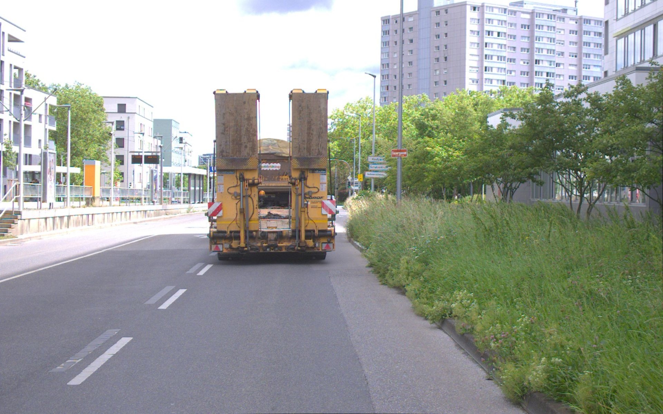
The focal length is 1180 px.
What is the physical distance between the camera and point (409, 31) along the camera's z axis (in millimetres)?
35409

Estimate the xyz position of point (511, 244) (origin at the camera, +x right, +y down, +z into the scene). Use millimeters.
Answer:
(2466, 557, 15991)

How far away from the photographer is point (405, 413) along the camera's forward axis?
822cm

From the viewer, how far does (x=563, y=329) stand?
8.82 meters

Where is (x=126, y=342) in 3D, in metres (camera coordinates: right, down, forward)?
(-2.04, 1.40, 11.90)

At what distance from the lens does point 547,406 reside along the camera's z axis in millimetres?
7714

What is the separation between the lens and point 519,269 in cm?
1322

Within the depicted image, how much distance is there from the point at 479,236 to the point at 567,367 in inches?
354

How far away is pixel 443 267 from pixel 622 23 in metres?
65.2

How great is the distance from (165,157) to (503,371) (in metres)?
64.6

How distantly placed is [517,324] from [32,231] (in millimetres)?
30348

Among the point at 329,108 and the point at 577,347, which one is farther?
the point at 329,108

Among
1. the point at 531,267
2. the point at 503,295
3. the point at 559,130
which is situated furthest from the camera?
the point at 559,130

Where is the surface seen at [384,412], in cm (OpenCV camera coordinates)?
(39, 146, 828)

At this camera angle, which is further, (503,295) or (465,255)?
(465,255)

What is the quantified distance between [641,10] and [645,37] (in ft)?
8.04

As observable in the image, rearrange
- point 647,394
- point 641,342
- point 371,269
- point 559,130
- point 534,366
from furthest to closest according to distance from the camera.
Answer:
1. point 559,130
2. point 371,269
3. point 534,366
4. point 641,342
5. point 647,394

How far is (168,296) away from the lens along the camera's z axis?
17.0 meters

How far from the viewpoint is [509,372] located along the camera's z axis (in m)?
8.34

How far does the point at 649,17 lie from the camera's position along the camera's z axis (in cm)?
7057

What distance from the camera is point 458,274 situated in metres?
13.4

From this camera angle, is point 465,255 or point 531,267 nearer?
point 531,267

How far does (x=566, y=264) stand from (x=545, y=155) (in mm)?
14005
